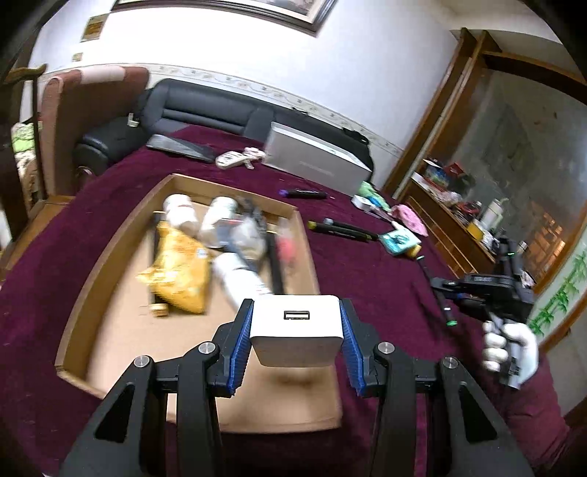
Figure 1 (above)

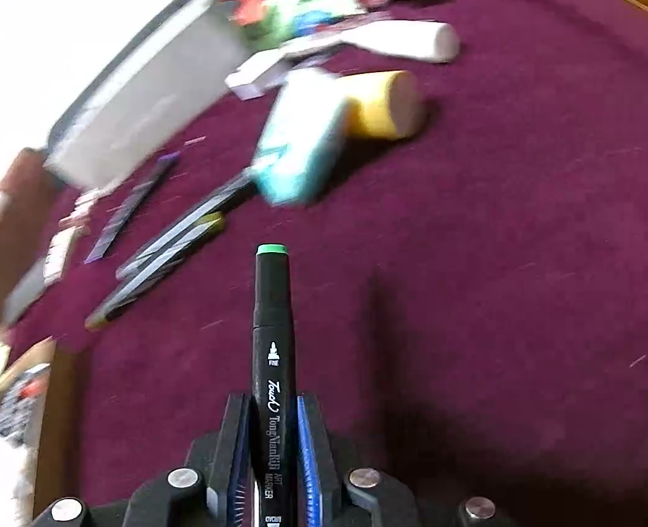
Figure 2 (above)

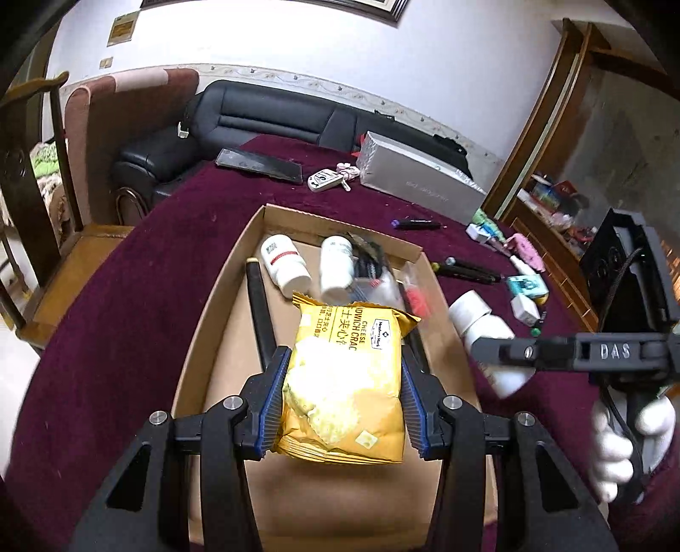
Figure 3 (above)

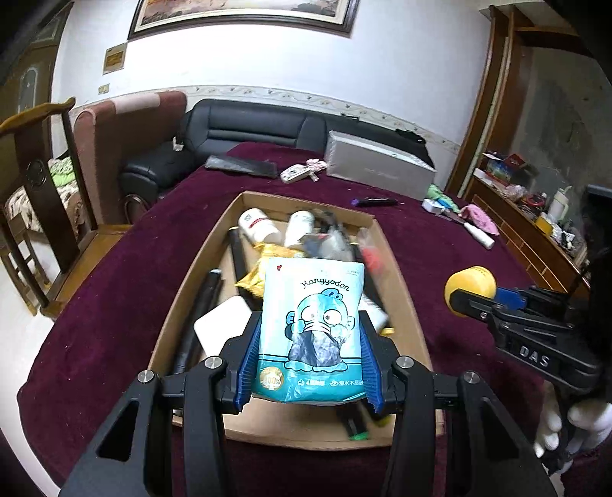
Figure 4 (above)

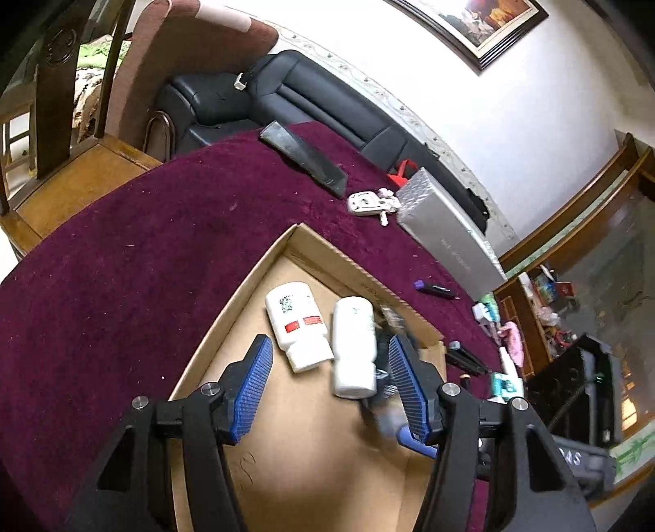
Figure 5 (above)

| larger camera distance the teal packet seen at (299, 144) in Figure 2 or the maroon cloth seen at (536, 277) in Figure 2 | teal packet |
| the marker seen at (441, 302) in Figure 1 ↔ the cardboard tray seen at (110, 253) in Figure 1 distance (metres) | 0.453 |
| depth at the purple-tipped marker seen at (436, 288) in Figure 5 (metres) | 0.389 |
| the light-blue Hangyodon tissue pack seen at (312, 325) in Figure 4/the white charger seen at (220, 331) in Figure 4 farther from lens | white charger |
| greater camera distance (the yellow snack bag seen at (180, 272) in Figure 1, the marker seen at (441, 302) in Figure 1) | marker |
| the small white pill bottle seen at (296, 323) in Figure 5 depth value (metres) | 0.160 |
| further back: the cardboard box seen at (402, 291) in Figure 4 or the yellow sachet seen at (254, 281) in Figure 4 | cardboard box |
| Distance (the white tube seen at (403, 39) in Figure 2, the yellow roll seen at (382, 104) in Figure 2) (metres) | 0.090 |
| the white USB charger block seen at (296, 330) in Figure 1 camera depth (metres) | 0.095 |
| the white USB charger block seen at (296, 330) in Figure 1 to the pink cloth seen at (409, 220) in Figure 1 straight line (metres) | 0.659 |
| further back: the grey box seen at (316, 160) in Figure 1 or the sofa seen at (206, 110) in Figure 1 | sofa |
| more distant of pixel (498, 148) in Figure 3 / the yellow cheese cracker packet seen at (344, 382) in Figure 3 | pixel (498, 148) in Figure 3 |
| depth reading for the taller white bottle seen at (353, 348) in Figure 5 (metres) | 0.176 |
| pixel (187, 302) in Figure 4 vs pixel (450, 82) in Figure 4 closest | pixel (187, 302) in Figure 4 |
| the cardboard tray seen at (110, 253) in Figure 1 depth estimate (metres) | 0.153 |
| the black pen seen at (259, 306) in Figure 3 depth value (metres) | 0.196 |
